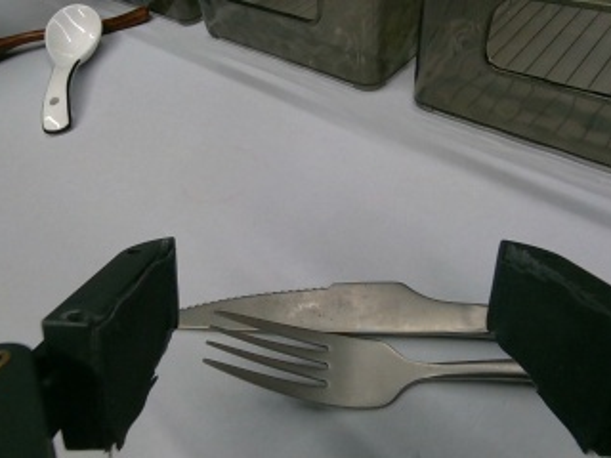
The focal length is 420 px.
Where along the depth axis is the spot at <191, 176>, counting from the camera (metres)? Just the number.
0.205
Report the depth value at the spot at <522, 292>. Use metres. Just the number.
0.083
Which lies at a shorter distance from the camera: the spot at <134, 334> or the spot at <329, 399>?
spot at <134, 334>
